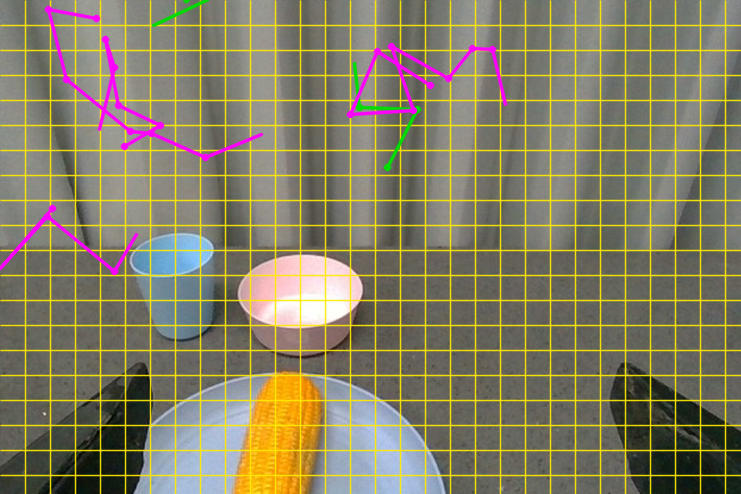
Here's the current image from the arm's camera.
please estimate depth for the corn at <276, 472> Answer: around 357 mm
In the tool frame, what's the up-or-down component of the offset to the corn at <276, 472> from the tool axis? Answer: 231 mm down
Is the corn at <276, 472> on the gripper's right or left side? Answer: left
